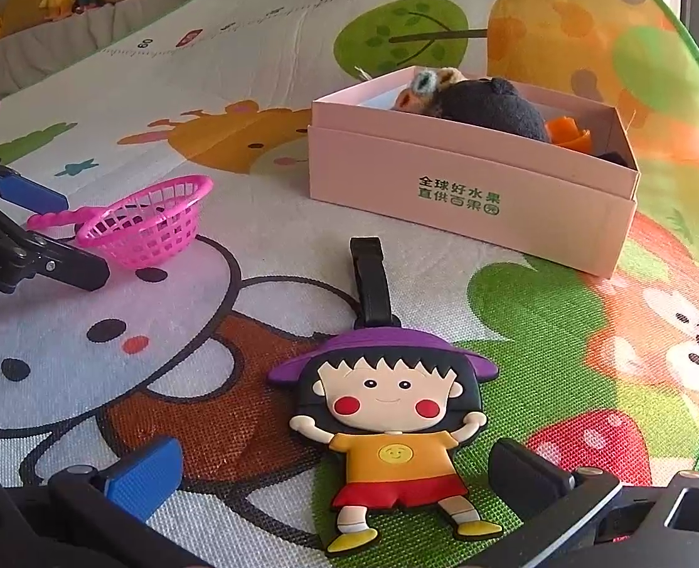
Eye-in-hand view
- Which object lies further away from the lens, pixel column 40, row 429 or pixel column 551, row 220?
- pixel column 551, row 220
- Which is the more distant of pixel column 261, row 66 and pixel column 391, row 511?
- pixel column 261, row 66
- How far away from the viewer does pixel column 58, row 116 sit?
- 601 millimetres
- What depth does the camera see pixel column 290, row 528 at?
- 128 millimetres
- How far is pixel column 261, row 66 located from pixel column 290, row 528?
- 588 millimetres
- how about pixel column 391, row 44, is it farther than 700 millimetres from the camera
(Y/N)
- N
